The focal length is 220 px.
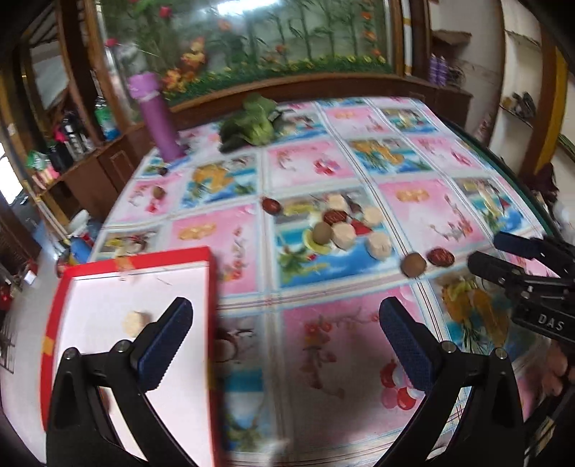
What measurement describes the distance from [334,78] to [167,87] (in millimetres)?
951

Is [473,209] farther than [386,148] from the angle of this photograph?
No

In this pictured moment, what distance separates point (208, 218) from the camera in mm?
280

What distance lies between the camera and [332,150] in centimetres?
35.1

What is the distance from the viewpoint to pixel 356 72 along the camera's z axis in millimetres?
1004

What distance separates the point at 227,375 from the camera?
153 millimetres

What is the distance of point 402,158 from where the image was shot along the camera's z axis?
0.32m

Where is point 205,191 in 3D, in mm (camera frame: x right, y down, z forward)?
(-124, -71, 324)

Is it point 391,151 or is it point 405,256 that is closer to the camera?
point 405,256

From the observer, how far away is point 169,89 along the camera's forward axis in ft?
3.04

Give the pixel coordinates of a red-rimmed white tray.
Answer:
[58,305]

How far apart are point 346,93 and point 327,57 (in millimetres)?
259

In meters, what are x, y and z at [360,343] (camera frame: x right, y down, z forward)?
(0.061, 0.086, 0.157)

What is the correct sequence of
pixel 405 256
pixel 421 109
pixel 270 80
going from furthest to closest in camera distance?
pixel 270 80 → pixel 421 109 → pixel 405 256

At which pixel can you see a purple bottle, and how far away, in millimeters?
[156, 119], 354 millimeters

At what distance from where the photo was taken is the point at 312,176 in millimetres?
308

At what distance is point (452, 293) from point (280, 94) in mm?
1225

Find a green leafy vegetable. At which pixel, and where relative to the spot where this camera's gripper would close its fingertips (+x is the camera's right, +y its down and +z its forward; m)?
(252, 126), offset (-0.059, -0.232, 0.227)

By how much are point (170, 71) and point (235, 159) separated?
1069mm

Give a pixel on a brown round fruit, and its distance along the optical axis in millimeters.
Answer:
[413,265], 177 millimeters

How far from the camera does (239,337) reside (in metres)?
0.17
